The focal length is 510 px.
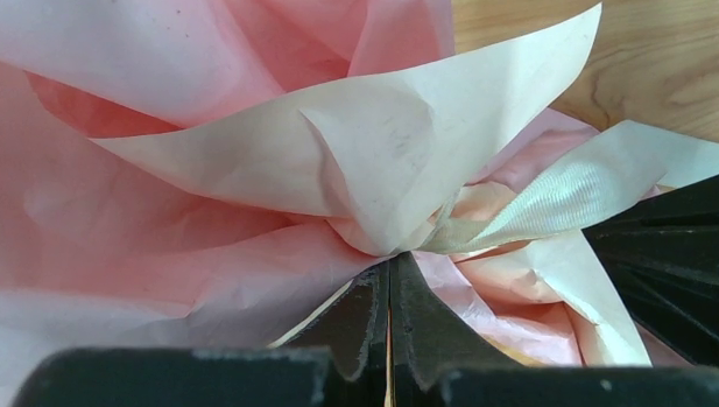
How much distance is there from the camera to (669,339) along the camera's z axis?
169mm

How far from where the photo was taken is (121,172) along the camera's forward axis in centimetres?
15.3

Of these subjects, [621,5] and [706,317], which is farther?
[621,5]

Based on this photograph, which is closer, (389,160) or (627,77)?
(389,160)

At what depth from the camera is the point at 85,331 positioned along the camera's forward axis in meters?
0.10

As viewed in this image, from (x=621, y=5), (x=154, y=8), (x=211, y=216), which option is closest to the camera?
(x=154, y=8)

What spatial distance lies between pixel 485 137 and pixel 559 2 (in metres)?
0.10

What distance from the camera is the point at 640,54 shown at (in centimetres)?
19.9

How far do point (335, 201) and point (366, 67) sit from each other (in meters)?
0.04

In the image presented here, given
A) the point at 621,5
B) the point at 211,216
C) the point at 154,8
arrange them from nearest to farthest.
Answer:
the point at 154,8, the point at 211,216, the point at 621,5

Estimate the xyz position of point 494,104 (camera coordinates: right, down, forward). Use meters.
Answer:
(0.029, -0.021, 0.107)

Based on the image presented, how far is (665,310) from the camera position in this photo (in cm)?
16.9

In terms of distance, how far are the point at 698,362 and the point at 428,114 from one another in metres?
0.14

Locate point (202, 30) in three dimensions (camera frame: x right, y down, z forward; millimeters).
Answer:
(-32, -36, 106)

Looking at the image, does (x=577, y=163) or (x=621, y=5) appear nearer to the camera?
(x=577, y=163)

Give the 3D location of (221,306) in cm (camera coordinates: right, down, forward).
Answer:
(-2.9, 2.2, 11.1)

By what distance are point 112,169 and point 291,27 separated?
0.07 meters

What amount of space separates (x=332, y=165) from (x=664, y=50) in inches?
6.84

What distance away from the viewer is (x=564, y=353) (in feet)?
0.54

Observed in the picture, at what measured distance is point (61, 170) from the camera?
0.15m

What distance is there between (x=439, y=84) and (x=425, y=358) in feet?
0.18

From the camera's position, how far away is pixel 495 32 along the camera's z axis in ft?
0.57

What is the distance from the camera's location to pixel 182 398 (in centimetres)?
3.3
